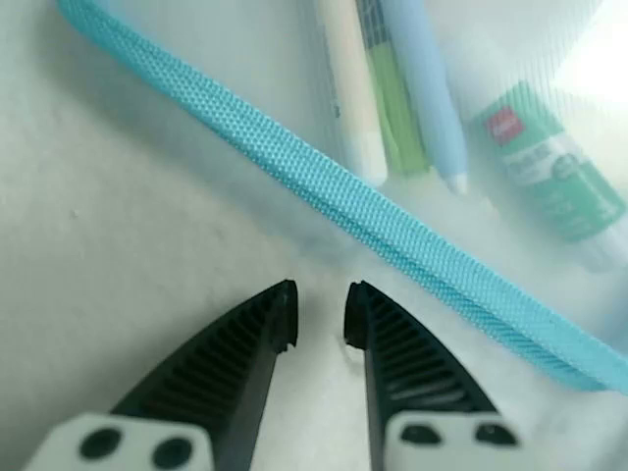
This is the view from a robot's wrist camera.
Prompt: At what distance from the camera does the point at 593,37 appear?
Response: 16.8 centimeters

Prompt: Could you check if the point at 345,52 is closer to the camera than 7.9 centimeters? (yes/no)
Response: no

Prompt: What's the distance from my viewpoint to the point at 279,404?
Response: 14.7 centimeters

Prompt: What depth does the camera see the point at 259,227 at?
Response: 15.0 centimeters

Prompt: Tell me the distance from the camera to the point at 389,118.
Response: 15.3 centimeters

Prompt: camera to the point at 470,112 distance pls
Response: 15.8 centimeters

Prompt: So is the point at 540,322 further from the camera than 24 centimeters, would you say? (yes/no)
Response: no

